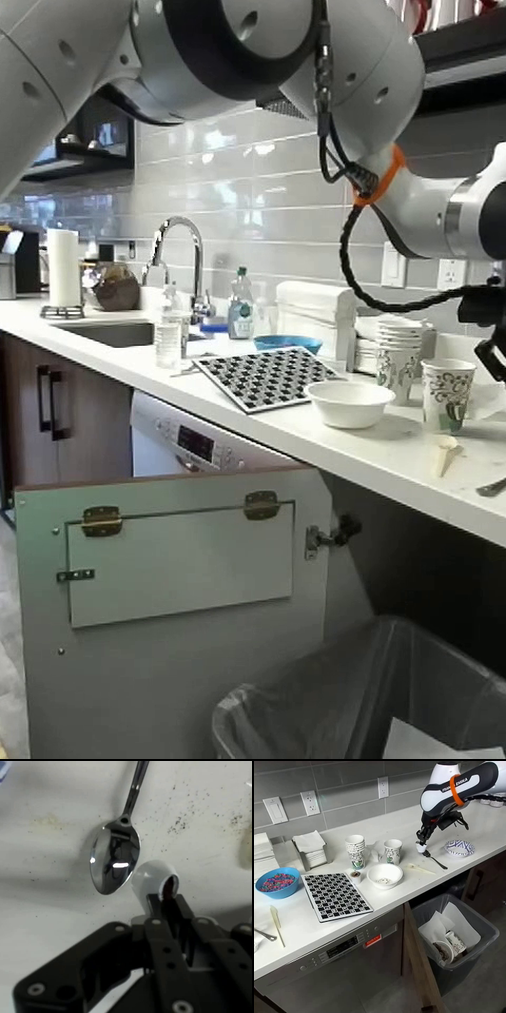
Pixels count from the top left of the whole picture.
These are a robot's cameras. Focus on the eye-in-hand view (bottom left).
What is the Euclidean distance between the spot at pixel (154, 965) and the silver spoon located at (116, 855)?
128 millimetres
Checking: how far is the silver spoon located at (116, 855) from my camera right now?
205 millimetres
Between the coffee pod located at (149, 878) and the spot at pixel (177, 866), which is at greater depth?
the spot at pixel (177, 866)
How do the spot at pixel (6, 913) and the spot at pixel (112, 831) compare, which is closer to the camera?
the spot at pixel (112, 831)
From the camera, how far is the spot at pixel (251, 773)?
198 millimetres
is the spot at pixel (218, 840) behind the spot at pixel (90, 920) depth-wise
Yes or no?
no
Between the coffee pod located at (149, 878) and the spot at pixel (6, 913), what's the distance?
185 millimetres
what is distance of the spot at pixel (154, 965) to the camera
89 millimetres
